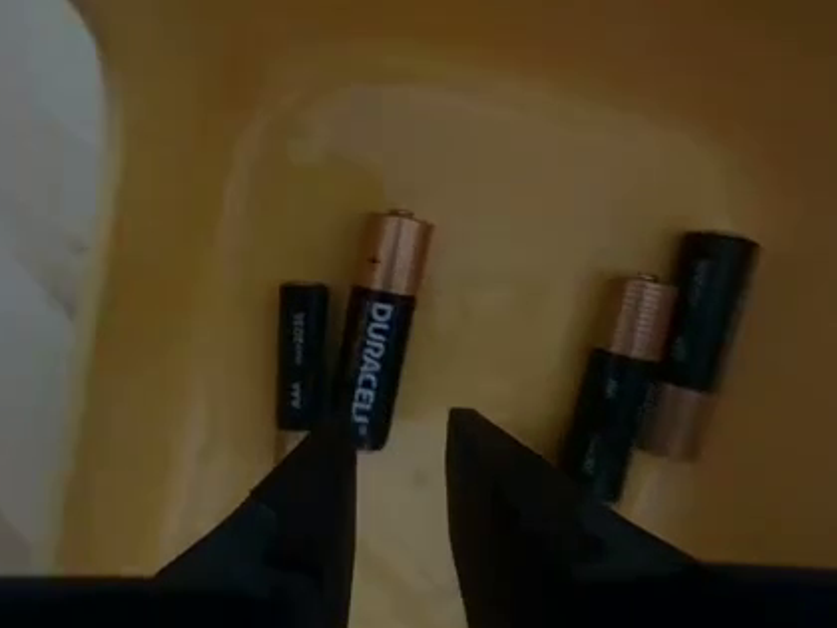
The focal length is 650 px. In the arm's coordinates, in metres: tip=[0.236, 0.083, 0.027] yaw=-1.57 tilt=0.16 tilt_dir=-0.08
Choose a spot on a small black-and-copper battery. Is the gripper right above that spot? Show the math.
Small black-and-copper battery: at (618, 387)
Spot straight below the gripper: (373, 386)
Offset right in the image ≈ 0.052 m
Offset up in the image ≈ -0.001 m
Image right, in the arm's axes = (cos(yaw), sin(yaw)) = (cos(-1.57), sin(-1.57)) = (0.001, -1.000)
Image up, in the arm's axes = (-sin(yaw), cos(yaw)) = (1.000, 0.001)
Move = offset right * image right + offset up * image up = 0.052 * (0.001, -1.000) + (-0.001) * (1.000, 0.001) = (-0.001, -0.052) m
Goal = tip + move = (0.236, 0.083) + (-0.001, -0.052) = (0.235, 0.031) m
Distance to move = sqrt((-0.001)^2 + (-0.052)^2) = 0.052 m
Lined up (within 0.02 m)? 0.052 >= 0.02, so no
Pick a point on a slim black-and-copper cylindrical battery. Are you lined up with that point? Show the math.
Slim black-and-copper cylindrical battery: at (395, 232)
Spot straight below the gripper: (373, 386)
Offset right in the image ≈ 0.004 m
Offset up in the image ≈ 0.031 m
Image right, in the arm's axes = (cos(yaw), sin(yaw)) = (cos(-1.57), sin(-1.57)) = (0.001, -1.000)
Image up, in the arm's axes = (-sin(yaw), cos(yaw)) = (1.000, 0.001)
Move = offset right * image right + offset up * image up = 0.004 * (0.001, -1.000) + 0.031 * (1.000, 0.001) = (0.031, -0.004) m
Goal = tip + move = (0.236, 0.083) + (0.031, -0.004) = (0.267, 0.079) m
Distance to move = sqrt(0.031^2 + (-0.004)^2) = 0.031 m
Lined up (within 0.02 m)? 0.031 >= 0.02, so no
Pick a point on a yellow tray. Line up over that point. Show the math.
Yellow tray: at (590, 106)
Spot straight below the gripper: (373, 386)
Offset right in the image ≈ 0.046 m
Offset up in the image ≈ 0.058 m
Image right, in the arm's axes = (cos(yaw), sin(yaw)) = (cos(-1.57), sin(-1.57)) = (0.001, -1.000)
Image up, in the arm's axes = (-sin(yaw), cos(yaw)) = (1.000, 0.001)
Move = offset right * image right + offset up * image up = 0.046 * (0.001, -1.000) + 0.058 * (1.000, 0.001) = (0.058, -0.046) m
Goal = tip + move = (0.236, 0.083) + (0.058, -0.046) = (0.294, 0.037) m
Distance to move = sqrt(0.058^2 + (-0.046)^2) = 0.074 m
Already lined up (within 0.02 m)? 0.074 >= 0.02, so no
